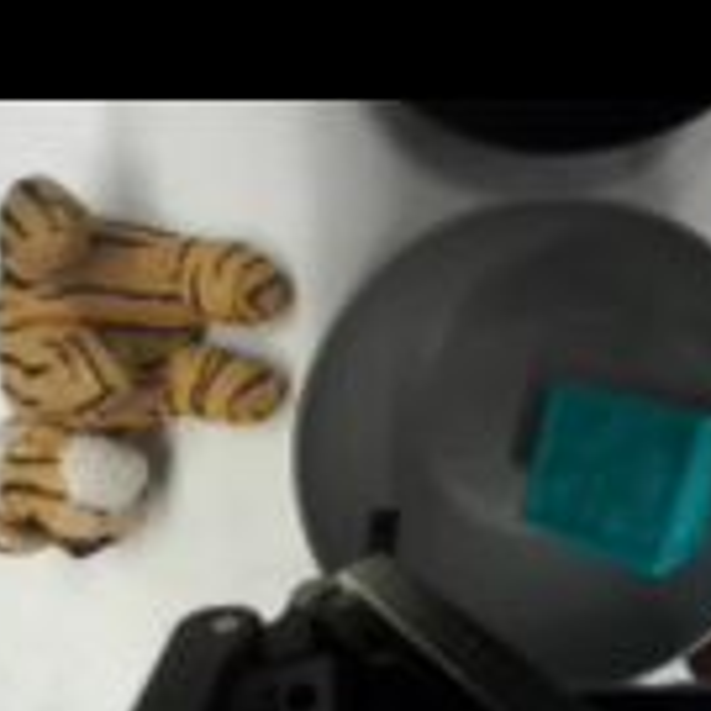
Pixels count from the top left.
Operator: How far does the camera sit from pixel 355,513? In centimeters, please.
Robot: Its depth is about 23.7 cm.
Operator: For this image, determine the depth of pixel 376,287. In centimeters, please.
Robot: It's 21.6 cm away.
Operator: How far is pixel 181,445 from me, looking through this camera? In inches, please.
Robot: About 11.1 in from the camera.
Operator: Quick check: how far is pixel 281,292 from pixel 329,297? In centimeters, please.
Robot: roughly 2.6 cm
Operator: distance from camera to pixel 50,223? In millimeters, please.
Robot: The camera is 199 mm from pixel 50,223.
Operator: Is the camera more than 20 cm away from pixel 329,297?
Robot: Yes
